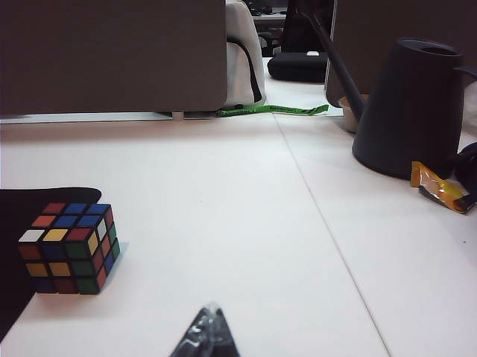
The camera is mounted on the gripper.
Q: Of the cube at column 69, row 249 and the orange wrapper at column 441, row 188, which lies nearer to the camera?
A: cube
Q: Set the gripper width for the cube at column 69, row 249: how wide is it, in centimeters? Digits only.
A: 8.7
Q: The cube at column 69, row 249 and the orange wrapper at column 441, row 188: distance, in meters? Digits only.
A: 0.429
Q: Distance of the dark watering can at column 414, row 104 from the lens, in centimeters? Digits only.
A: 44.8
